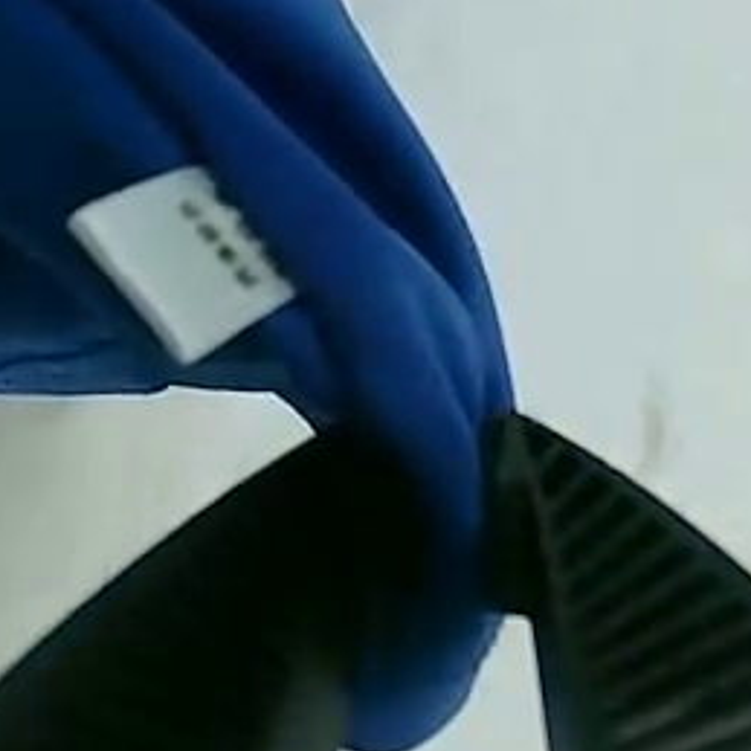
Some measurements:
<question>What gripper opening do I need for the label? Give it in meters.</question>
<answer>Just about 0.017 metres.</answer>
